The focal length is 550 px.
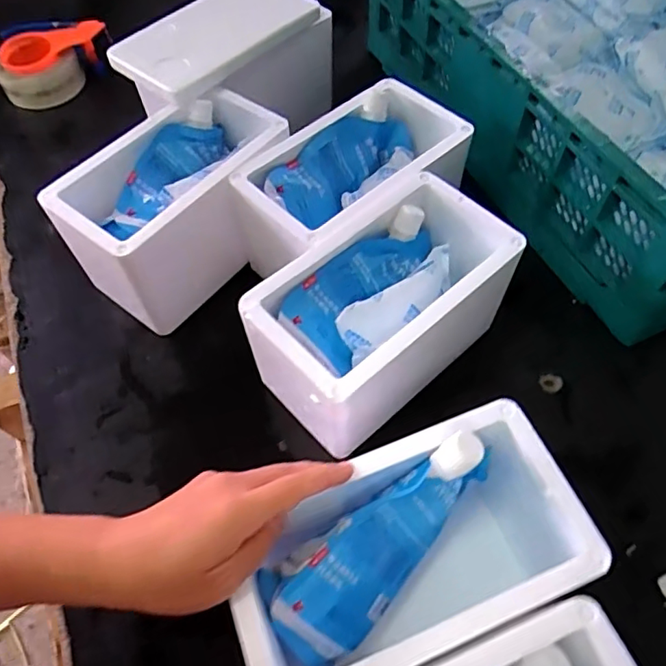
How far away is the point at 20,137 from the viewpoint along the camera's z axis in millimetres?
788

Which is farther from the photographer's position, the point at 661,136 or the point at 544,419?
the point at 661,136

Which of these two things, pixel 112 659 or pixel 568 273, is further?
pixel 568 273

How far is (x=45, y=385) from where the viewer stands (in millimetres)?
557

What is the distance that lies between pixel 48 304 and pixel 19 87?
1.272ft

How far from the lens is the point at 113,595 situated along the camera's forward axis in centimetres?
31.0

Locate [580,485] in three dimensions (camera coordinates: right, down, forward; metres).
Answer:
(0.221, 0.136, 0.492)

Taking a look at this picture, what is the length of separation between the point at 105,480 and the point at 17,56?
2.151 feet

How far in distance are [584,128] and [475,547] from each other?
0.391 metres

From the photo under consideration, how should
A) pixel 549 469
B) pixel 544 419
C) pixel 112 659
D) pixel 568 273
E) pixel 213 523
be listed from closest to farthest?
pixel 213 523 < pixel 549 469 < pixel 112 659 < pixel 544 419 < pixel 568 273

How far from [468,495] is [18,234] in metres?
0.588

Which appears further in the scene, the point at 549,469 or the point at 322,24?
the point at 322,24

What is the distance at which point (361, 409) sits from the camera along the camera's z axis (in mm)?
441

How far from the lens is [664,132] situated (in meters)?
0.648

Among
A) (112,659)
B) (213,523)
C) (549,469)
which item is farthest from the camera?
(112,659)

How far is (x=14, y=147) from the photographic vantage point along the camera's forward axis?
79.4 cm

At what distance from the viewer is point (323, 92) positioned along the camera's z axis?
744 millimetres

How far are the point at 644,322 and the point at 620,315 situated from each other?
0.023 metres

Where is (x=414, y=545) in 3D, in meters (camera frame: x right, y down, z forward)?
(0.061, 0.159, 0.413)

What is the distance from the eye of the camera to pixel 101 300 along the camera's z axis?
593 mm

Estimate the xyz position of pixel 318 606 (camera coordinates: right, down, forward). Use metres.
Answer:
(-0.010, 0.180, 0.363)

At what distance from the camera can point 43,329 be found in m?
0.582

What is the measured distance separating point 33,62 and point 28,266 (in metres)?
0.348
